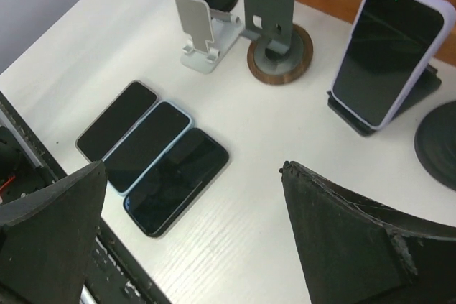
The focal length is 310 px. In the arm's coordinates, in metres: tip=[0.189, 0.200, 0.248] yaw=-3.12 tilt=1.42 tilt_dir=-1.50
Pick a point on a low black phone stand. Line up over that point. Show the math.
Low black phone stand: at (427, 84)
Going straight down, the gripper lands at: (265, 248)
Gap right in the image ≈ 0.213 m
Gap up in the image ≈ 0.171 m
Image right, in the arm's axes = (cos(yaw), sin(yaw)) = (cos(-3.12), sin(-3.12)) = (-1.000, -0.022)
Image up, in the arm's axes = (-sin(yaw), cos(yaw)) = (0.022, -1.000)
Move = gap right · image right + gap up · image up = 0.213 · (-1.000, -0.022) + 0.171 · (0.022, -1.000) = (-0.209, -0.176) m
Goal = tip + move = (0.189, 0.200) + (-0.209, -0.176) = (-0.020, 0.024) m
Distance to move = √((-0.209)² + (-0.176)²) = 0.273 m
Lined up to begin with (within 0.02 m)? 0.273 ≥ 0.02, so no
